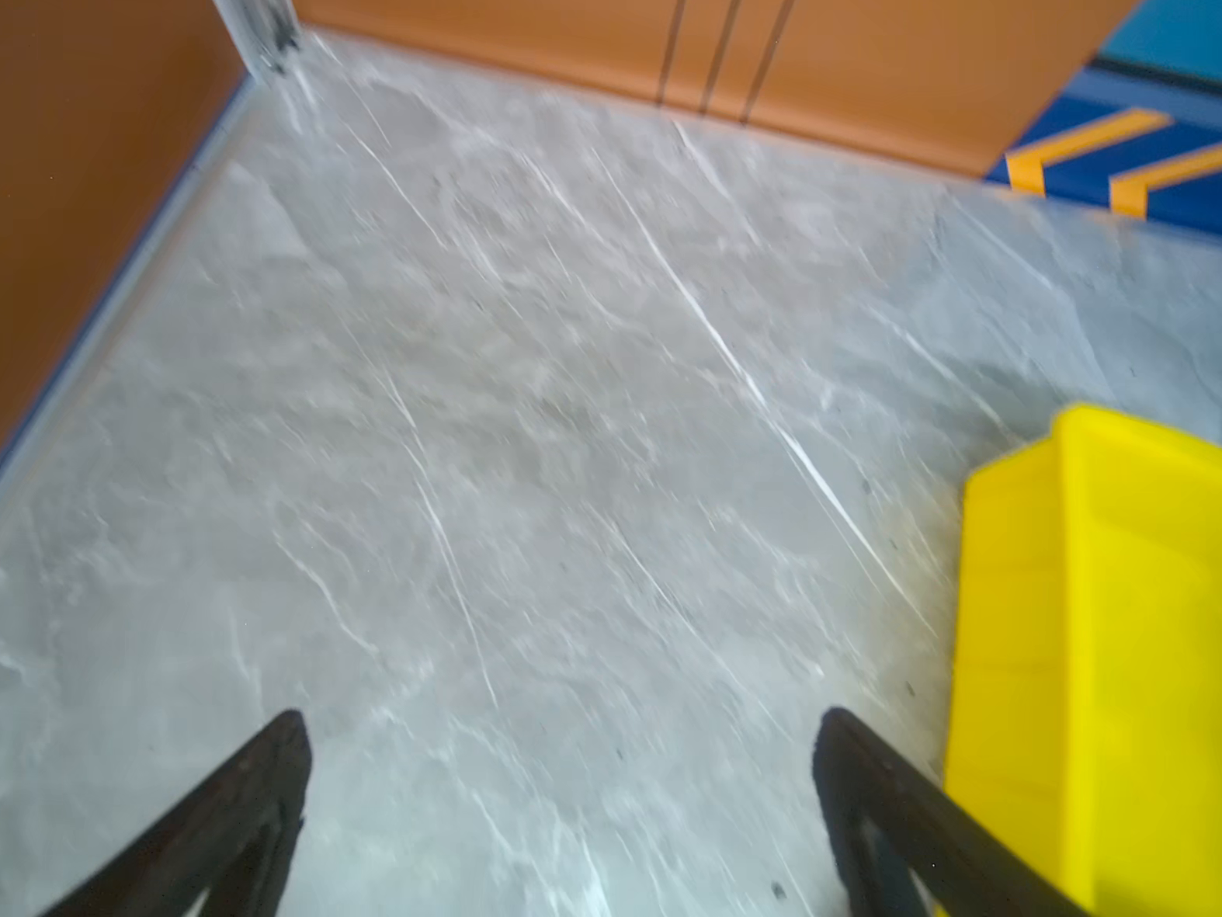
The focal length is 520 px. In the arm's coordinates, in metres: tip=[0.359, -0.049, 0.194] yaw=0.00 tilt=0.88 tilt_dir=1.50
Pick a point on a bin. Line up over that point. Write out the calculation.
Bin: pixel (1130, 630)
Where the gripper would land: (544, 706)
Gap right in the image ≈ 0.319 m
Gap up in the image ≈ 0.035 m
Image right, in the arm's axes = (cos(yaw), sin(yaw)) = (cos(0.00), sin(0.00)) = (1.000, 0.000)
Image up, in the arm's axes = (-sin(yaw), cos(yaw)) = (0.000, 1.000)
Move = gap right · image right + gap up · image up = 0.319 · (1.000, 0.000) + 0.035 · (0.000, 1.000) = (0.319, 0.035) m
Target = tip + move = (0.359, -0.049) + (0.319, 0.035) = (0.678, -0.014) m
Distance to move = √(0.319² + 0.035²) = 0.321 m
Lined up before the move (within 0.02 m)? 0.321 ≥ 0.02, so no
